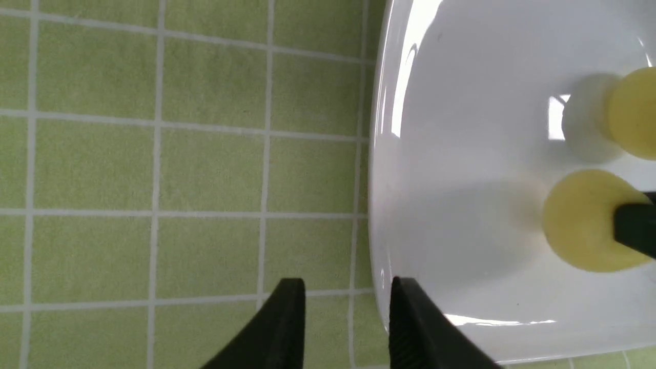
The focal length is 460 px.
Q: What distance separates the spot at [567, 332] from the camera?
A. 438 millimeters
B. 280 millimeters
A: B
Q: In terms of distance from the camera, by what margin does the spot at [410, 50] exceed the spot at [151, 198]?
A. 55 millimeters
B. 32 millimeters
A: B
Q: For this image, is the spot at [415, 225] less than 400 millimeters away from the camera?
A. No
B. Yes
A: B
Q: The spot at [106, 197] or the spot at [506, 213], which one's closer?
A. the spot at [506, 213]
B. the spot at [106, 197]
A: B
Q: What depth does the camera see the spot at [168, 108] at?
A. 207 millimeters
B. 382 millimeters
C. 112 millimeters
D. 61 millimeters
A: A
